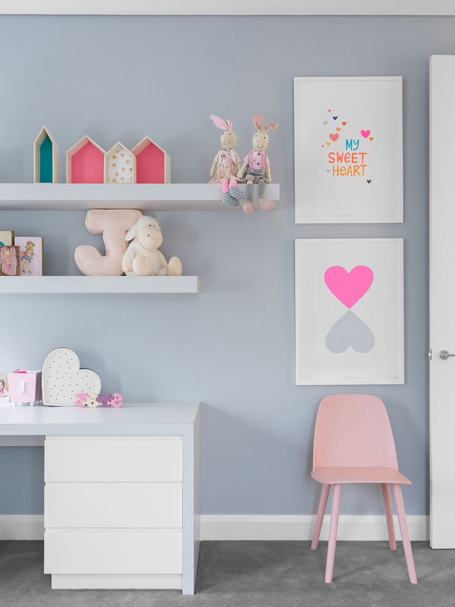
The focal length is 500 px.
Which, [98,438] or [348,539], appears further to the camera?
[348,539]

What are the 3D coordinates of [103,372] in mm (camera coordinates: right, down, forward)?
(-635, 354, 2551)

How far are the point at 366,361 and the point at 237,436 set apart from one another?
763 mm

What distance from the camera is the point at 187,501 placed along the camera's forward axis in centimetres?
204

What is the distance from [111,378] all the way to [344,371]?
119cm

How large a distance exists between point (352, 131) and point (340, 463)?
1.65 m

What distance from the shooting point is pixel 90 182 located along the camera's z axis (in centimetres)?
242

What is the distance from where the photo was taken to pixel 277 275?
2.54 metres

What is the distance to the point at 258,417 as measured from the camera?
256 centimetres

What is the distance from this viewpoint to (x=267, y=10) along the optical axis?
2.47 meters

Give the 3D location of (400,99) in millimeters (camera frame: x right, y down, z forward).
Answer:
(866, -1021, 2496)

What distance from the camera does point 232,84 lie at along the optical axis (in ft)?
8.26

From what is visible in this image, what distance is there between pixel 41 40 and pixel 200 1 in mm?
836

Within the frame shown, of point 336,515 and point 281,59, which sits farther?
point 281,59

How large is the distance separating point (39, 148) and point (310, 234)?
1392mm

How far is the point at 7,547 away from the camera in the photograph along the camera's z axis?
2.47 metres

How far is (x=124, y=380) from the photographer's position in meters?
2.55

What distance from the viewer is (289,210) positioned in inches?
99.9

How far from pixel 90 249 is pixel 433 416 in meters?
1.87

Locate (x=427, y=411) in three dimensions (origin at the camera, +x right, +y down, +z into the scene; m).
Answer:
(1.02, 0.55, 2.55)

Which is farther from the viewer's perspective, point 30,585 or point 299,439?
point 299,439
